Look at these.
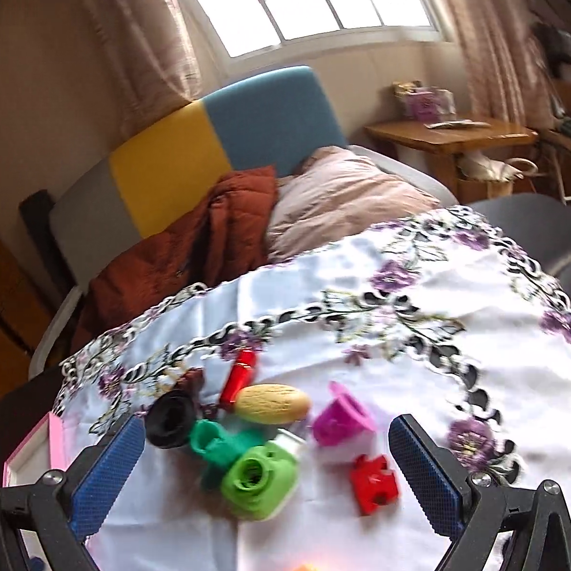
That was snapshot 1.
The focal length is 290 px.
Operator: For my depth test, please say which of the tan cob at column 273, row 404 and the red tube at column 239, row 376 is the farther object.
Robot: The red tube.
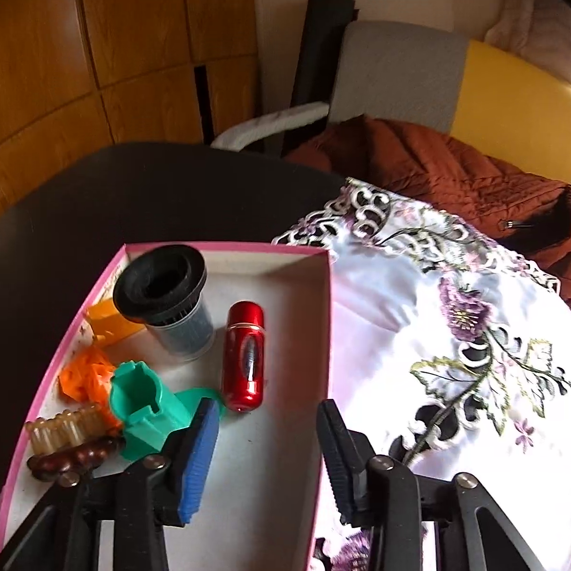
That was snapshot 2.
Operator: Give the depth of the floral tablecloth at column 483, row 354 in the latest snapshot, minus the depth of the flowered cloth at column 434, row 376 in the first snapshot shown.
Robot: -0.047 m.
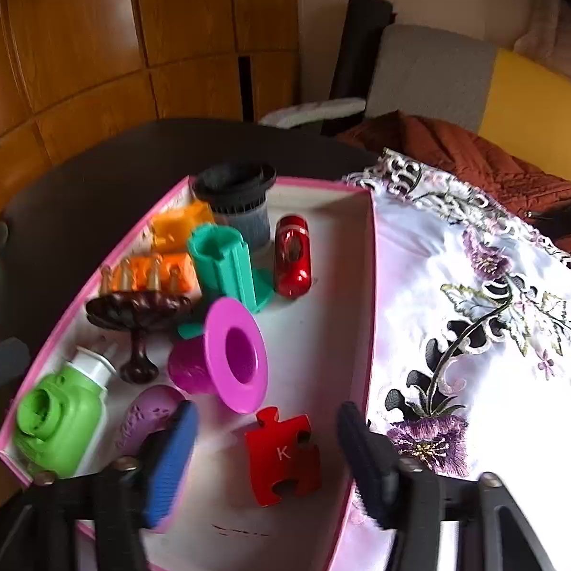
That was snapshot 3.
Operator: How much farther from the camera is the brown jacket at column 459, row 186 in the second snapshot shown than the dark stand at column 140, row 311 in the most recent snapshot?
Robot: 0.287 m.
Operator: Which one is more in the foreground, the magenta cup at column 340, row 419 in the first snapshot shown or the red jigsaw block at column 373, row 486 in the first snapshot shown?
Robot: The red jigsaw block.
